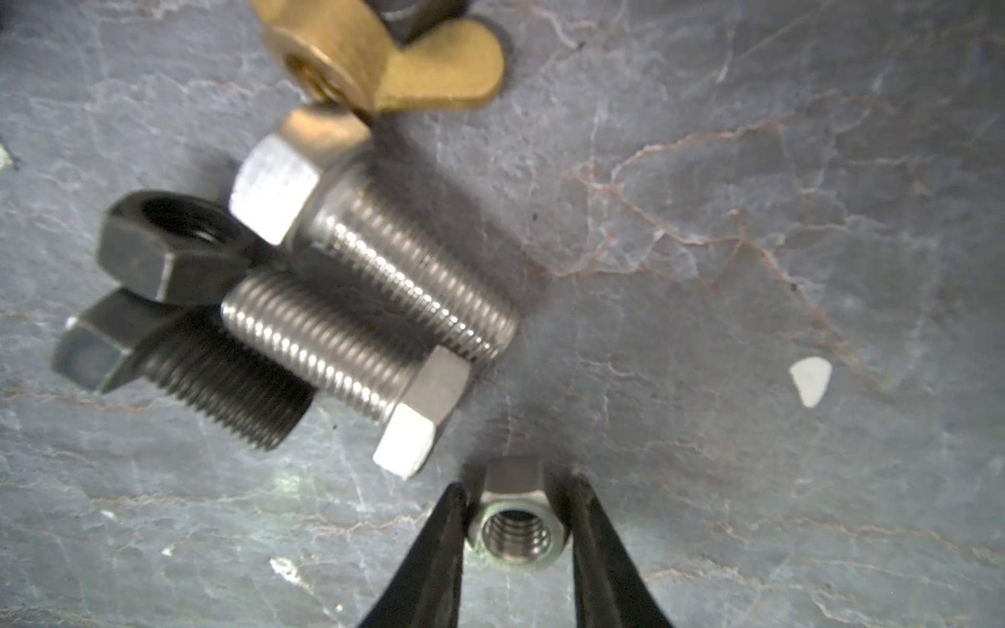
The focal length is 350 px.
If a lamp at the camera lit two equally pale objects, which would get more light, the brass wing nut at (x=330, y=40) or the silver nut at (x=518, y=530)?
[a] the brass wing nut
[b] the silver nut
a
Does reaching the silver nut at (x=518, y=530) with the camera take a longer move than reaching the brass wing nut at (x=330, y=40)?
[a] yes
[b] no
a
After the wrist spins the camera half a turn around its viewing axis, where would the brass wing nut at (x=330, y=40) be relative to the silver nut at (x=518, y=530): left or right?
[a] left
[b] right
b
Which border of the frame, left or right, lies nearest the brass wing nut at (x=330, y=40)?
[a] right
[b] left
b
